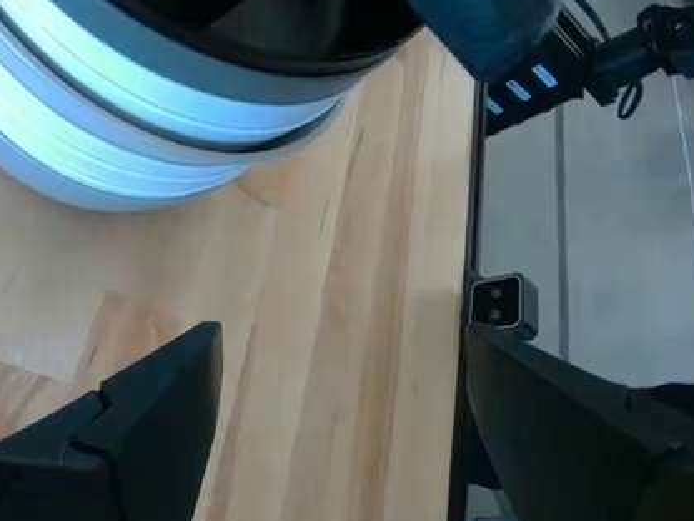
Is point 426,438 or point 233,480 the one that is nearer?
point 233,480

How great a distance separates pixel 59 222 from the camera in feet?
0.848

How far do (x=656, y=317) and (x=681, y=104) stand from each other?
1884 mm

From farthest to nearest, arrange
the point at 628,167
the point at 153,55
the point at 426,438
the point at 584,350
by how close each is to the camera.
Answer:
the point at 628,167 > the point at 584,350 > the point at 426,438 > the point at 153,55

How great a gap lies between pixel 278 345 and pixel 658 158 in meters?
3.886

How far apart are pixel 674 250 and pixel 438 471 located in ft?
11.573

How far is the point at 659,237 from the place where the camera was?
3316 mm

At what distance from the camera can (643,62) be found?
750 mm

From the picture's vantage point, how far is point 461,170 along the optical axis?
0.523 meters

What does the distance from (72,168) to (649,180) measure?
12.447 feet

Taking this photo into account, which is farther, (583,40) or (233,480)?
(583,40)

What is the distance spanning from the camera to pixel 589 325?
8.415ft

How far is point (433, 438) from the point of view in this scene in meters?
0.412

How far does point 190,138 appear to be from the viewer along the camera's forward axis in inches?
6.56

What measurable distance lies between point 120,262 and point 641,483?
0.263 meters

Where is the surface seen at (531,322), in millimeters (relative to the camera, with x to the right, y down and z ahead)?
(142, 48, 433)

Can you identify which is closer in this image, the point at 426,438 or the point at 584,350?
the point at 426,438

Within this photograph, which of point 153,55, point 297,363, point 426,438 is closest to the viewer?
point 153,55

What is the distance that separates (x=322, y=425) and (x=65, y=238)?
0.623 feet

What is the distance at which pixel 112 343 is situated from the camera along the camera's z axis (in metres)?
0.264

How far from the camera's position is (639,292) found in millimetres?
2986

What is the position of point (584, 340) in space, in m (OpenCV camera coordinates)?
(1.054, 0.356, 2.511)

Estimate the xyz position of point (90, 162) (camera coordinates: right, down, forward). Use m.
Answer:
(-0.087, -0.033, 0.176)
